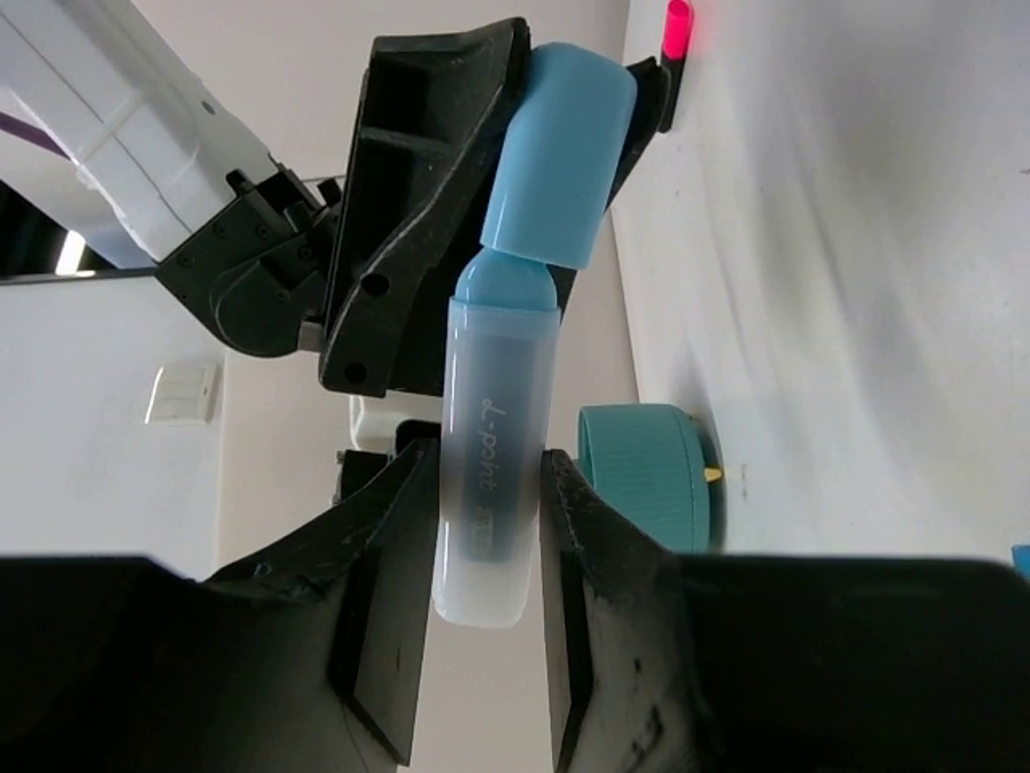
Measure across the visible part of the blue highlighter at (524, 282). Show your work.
Actual size ≈ 12.9 cm
Edge pixels: (451, 620), (576, 49)
Size in the image = √((576 − 451)² + (620 − 49)²) = 585 px
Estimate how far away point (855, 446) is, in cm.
27.3
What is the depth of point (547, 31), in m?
0.767
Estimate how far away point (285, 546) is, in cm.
8.7
